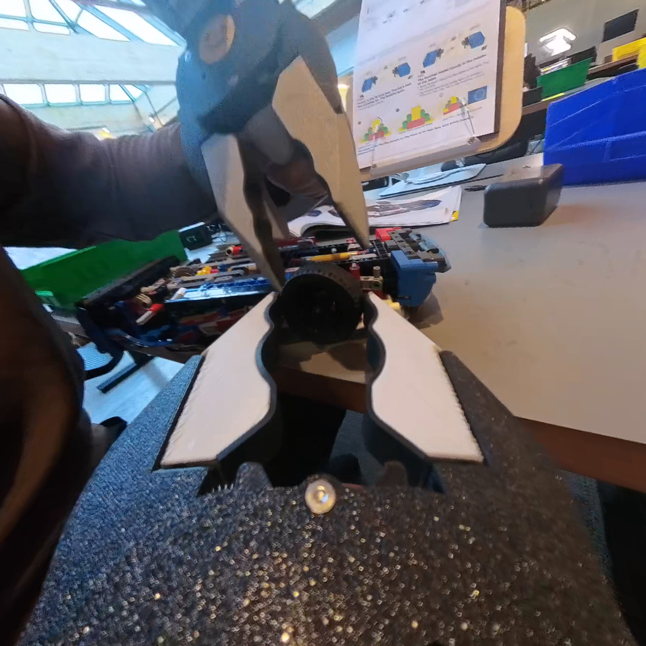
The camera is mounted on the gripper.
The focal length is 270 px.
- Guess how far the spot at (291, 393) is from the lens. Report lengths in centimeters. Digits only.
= 22
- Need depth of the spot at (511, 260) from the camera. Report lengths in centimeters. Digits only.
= 25
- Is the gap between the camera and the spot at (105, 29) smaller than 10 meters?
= Yes
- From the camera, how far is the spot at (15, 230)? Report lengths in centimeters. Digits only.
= 27
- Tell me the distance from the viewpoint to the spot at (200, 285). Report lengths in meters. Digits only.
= 0.22
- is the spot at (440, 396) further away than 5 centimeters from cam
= Yes
